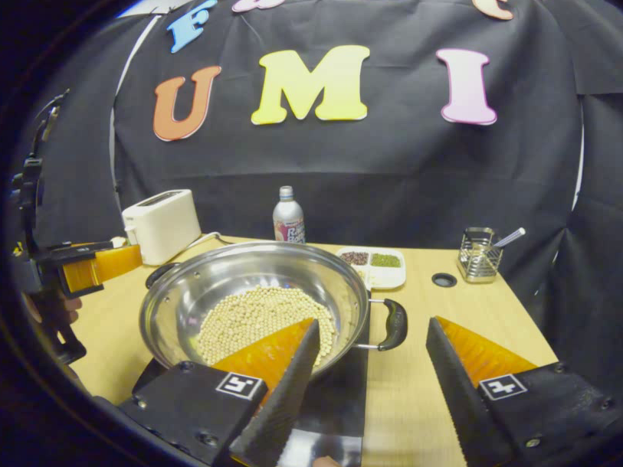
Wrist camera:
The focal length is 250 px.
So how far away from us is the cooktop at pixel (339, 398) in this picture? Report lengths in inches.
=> 8.6 inches
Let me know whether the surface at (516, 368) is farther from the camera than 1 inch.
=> yes
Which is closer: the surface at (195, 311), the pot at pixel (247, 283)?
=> the surface at (195, 311)
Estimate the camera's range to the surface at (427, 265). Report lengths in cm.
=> 51.7 centimeters
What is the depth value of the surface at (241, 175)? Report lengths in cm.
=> 80.3 centimeters
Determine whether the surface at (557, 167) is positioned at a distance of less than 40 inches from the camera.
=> yes
